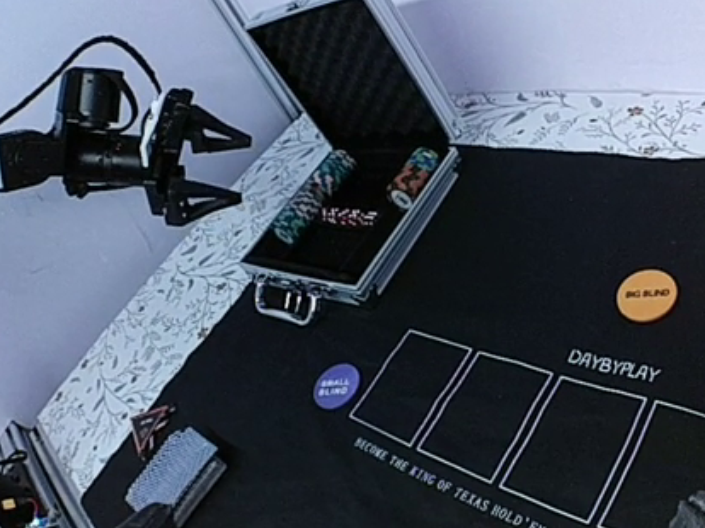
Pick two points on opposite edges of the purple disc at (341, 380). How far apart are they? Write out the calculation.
Actual size: about 4.8 cm
Edges: (318, 404), (355, 367)
Size in pixels = sqrt((355 - 318)^2 + (404 - 367)^2) = 52 px
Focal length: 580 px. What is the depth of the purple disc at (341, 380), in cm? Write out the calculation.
Distance = focal length * actual size / size in pixels = 580 * 4.8 / 52 = 53.5 cm
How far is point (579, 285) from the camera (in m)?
0.464
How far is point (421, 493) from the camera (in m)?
0.392
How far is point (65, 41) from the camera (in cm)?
72.3
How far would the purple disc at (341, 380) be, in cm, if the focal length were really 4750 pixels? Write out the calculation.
Distance = focal length * actual size / size in pixels = 4750 * 4.8 / 52 = 438.5 cm
